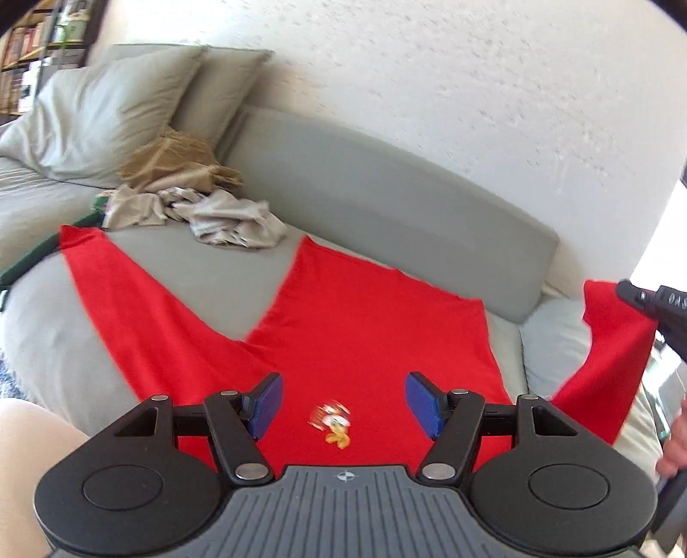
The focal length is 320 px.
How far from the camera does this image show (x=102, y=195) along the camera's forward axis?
0.451m

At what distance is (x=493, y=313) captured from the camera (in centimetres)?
68.7

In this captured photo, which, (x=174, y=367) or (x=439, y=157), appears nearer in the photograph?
(x=174, y=367)

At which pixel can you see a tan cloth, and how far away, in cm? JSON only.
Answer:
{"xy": [180, 159], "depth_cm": 61.8}

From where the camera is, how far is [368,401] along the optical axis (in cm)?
33.5

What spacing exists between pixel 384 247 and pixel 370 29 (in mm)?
619

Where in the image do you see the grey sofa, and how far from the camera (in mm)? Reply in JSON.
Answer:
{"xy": [387, 180], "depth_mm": 701}

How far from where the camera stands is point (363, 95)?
0.731 meters

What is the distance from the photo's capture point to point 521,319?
681mm

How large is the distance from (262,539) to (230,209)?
585 millimetres

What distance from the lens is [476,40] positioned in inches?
22.39

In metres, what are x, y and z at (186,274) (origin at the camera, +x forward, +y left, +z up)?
(0.421, 0.233, 0.039)

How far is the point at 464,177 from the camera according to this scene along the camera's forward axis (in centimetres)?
75.8

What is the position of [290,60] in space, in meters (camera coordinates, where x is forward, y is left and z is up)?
(0.725, 0.167, 0.697)

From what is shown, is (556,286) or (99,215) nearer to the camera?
(99,215)

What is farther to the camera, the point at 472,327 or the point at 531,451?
the point at 472,327

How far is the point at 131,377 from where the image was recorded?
23.2 cm

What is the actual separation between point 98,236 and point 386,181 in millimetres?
604

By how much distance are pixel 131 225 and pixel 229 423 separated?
1.867 ft
